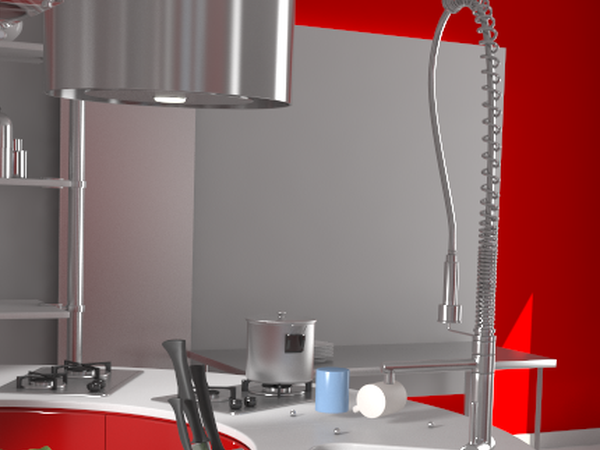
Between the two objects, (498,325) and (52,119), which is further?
(498,325)

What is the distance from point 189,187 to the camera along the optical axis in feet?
18.5

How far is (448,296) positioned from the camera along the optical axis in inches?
88.6

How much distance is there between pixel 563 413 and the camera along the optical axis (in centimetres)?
703

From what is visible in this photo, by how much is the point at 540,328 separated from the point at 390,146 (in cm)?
156

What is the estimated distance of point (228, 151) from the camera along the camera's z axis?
5782 millimetres

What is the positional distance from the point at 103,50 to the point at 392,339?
342 cm

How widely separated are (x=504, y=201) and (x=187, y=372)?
5.24 meters

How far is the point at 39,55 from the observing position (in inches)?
197

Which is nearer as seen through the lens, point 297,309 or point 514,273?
point 297,309

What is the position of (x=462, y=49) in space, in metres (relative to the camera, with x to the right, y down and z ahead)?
(0.83, -0.89, 6.29)

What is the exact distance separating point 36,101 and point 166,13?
2.52 meters

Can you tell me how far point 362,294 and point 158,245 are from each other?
43.2 inches

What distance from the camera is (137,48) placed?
9.92 feet

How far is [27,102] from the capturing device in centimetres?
539

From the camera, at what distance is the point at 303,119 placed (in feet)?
19.5

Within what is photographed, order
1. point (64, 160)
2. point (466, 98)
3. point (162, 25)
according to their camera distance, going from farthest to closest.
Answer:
point (466, 98) > point (64, 160) > point (162, 25)

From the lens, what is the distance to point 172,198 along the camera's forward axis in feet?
18.4

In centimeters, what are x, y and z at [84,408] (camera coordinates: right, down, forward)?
(-54, 46, 312)

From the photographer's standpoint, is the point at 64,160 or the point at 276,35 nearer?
the point at 276,35

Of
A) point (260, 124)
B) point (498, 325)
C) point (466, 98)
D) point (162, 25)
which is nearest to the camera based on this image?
point (162, 25)

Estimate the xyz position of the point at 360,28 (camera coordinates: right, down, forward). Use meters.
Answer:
(0.31, -1.00, 6.38)

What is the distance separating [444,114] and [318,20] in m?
0.78
